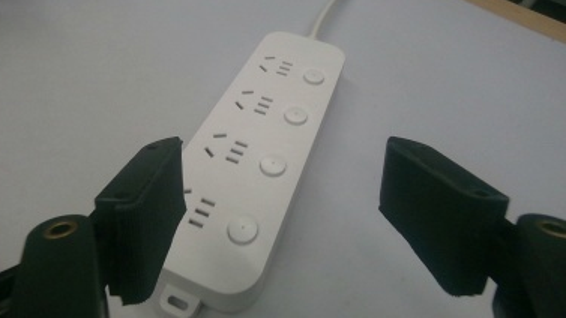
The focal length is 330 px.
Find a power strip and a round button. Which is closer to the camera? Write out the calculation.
Power strip: pixel (248, 149), depth ≈ 19.0 cm
Round button: pixel (242, 225), depth ≈ 15.9 cm
Comparison: 15.9 < 19.0
Closer to the camera: round button
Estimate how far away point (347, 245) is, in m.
0.190
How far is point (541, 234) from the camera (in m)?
0.061
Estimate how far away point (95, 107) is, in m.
0.246
